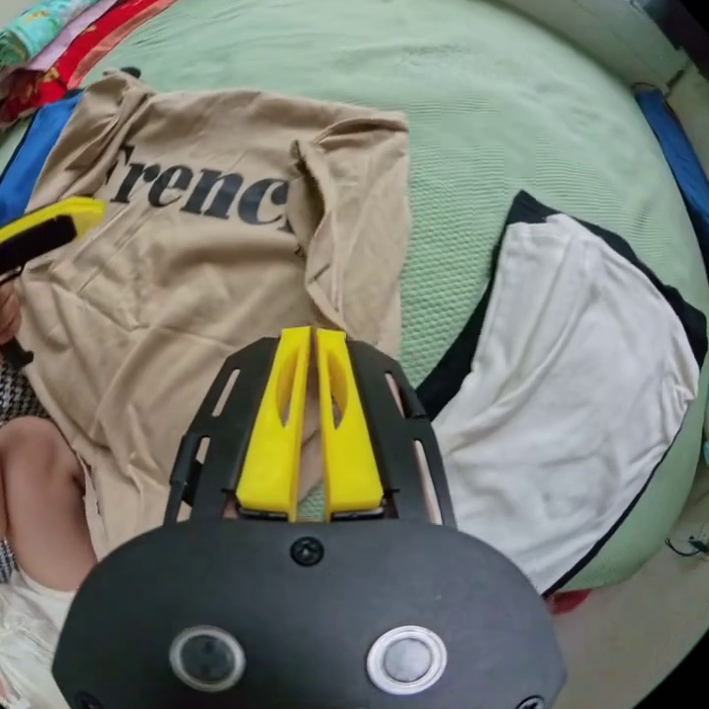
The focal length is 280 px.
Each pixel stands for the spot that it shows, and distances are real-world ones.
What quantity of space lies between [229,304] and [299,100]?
0.26 metres

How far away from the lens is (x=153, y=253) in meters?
0.23

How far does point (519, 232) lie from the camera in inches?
8.50

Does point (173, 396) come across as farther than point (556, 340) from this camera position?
Yes

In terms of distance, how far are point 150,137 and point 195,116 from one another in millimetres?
71

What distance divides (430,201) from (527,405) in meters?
0.22

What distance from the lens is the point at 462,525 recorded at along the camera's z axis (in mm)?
181

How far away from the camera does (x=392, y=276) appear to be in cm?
24.3

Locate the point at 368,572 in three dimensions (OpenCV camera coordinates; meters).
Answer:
(0.004, 0.042, 0.044)

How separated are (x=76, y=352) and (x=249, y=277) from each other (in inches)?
9.65

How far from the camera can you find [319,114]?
0.24m

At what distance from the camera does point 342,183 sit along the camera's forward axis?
0.796 feet

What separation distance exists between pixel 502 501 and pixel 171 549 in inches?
8.44

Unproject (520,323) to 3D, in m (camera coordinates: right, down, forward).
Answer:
(0.128, -0.022, 0.192)

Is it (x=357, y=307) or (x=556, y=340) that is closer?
(x=556, y=340)

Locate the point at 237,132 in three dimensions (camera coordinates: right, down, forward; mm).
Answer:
(-131, -265, 243)

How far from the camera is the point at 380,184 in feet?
0.82

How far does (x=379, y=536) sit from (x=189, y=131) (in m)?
0.41

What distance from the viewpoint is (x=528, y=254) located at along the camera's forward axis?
204mm

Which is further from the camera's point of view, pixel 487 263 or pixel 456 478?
pixel 487 263

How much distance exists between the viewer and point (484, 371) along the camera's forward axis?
0.20 metres
